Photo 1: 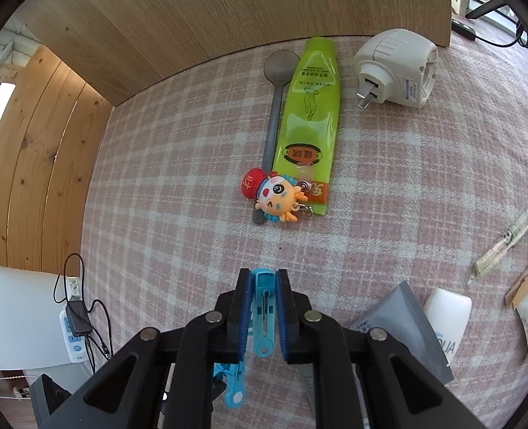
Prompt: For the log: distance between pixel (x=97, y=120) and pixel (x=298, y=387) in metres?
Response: 0.497

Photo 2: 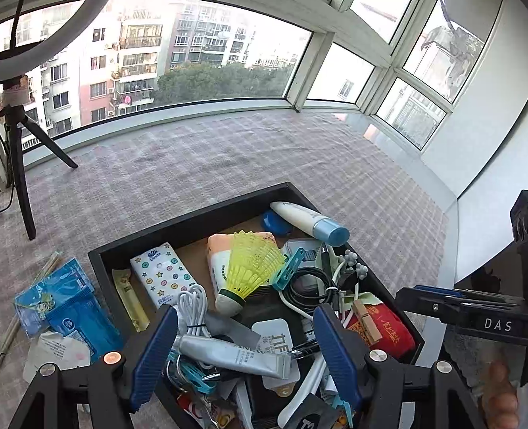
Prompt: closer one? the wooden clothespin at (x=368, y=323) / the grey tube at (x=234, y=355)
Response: grey tube

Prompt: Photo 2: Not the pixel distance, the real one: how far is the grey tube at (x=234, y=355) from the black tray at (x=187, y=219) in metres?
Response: 0.172

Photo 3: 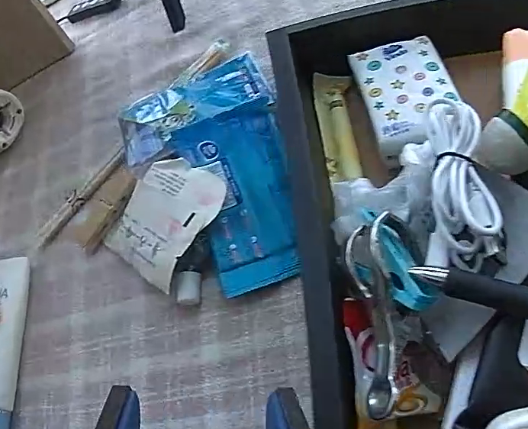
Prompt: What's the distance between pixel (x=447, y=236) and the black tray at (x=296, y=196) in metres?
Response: 0.075

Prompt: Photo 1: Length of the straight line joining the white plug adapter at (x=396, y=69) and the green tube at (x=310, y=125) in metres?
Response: 0.071

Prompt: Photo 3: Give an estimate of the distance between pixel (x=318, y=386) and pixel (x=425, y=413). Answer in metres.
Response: 0.057

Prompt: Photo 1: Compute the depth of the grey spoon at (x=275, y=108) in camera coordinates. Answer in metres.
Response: 0.157

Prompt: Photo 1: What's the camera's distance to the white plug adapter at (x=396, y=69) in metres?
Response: 0.088

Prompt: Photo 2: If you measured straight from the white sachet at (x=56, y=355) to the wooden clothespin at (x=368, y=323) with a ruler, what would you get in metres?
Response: 0.350

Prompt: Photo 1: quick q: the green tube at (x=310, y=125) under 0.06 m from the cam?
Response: no

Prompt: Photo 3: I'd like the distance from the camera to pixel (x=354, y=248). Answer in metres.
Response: 0.201

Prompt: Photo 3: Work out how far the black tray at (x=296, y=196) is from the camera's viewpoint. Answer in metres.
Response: 0.222

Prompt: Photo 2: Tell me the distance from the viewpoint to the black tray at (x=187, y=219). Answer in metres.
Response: 0.289

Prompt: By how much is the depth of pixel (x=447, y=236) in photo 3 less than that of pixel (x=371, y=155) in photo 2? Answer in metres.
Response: 0.631

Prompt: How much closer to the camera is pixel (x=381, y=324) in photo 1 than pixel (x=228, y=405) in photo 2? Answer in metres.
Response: 0.082

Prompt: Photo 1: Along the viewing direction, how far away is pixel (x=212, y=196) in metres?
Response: 0.168

